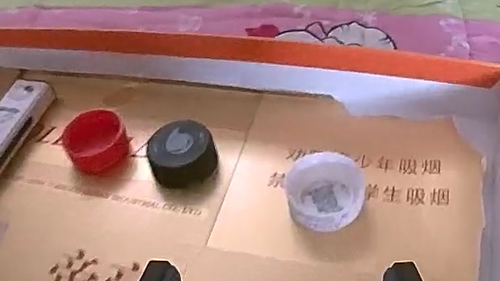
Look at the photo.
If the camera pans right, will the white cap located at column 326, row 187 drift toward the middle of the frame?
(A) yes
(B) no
A
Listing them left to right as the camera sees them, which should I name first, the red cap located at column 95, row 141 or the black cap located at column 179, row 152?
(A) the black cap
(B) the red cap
B
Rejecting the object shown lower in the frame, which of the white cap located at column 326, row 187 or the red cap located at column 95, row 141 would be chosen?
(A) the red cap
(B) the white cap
A
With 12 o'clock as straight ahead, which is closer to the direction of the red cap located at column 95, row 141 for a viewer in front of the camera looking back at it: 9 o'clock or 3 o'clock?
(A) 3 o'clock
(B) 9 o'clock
A
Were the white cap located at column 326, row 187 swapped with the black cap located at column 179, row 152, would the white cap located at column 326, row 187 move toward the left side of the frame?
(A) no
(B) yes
B
